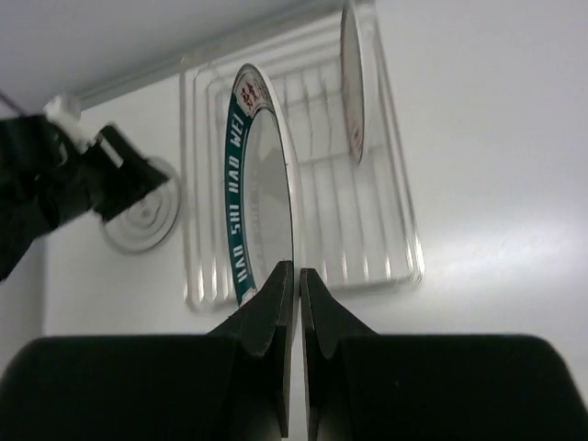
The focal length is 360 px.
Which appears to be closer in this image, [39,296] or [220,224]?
[220,224]

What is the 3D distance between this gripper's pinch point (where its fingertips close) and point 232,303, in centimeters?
44.8

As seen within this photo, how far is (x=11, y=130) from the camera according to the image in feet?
1.101

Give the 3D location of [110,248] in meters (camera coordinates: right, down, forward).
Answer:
(-0.352, 0.043, 0.665)

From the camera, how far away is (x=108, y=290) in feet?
2.117

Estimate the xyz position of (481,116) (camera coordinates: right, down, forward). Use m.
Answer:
(0.267, -0.161, 0.529)

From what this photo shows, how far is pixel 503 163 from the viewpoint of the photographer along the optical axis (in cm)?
50.6

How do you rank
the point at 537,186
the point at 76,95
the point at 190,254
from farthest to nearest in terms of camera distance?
the point at 76,95
the point at 190,254
the point at 537,186

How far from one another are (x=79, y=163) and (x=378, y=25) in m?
0.513

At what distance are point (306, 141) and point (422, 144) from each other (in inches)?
7.18

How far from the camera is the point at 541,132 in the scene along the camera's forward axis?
501 millimetres

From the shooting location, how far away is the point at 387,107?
0.573 meters

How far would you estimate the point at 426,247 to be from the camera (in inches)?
20.09

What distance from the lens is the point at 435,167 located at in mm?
532

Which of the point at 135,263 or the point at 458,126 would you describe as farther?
the point at 135,263

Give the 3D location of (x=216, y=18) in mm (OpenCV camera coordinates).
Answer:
(-153, -374, 650)

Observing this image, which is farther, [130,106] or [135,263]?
[130,106]

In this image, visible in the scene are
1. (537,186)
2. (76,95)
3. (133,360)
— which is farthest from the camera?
(76,95)

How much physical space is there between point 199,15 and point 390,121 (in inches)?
15.39

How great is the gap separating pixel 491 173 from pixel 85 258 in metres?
0.708

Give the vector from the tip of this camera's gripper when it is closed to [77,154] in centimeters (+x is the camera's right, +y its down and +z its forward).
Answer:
(-25.1, -10.1, 25.8)

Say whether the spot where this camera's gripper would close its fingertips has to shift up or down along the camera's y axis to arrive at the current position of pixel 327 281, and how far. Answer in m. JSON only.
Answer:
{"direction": "down", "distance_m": 0.062}

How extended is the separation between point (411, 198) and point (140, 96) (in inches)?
22.53

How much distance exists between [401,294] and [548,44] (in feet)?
1.399

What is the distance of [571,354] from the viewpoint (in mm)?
436

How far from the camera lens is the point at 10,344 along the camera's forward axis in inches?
26.84

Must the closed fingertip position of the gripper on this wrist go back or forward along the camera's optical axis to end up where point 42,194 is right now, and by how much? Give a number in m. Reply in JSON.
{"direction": "forward", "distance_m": 0.208}
